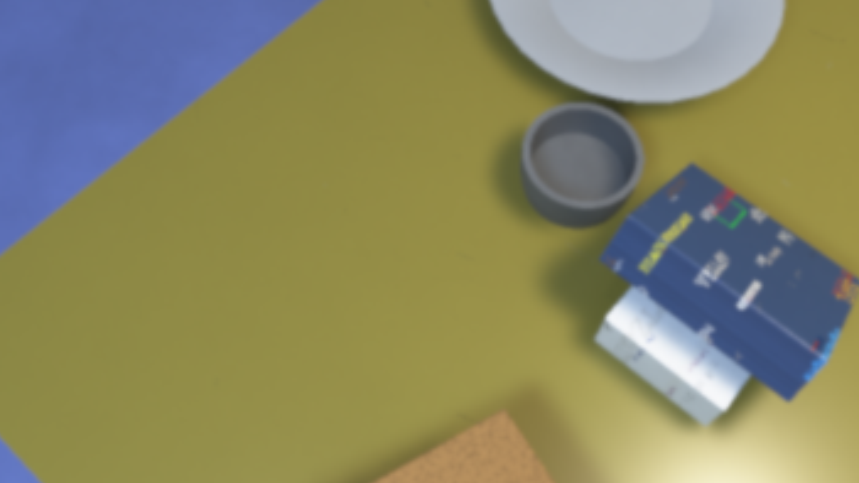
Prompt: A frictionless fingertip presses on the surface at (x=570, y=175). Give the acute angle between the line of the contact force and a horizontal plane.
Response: Roughly 90°

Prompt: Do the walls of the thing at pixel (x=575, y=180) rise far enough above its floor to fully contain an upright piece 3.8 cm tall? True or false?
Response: False

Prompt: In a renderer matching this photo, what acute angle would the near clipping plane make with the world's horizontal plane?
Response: Roughly 25°

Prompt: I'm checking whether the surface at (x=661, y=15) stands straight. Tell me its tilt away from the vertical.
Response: Roughly 90°

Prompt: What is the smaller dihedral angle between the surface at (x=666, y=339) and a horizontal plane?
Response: Roughly 0°

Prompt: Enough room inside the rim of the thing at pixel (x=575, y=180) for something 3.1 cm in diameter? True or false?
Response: True

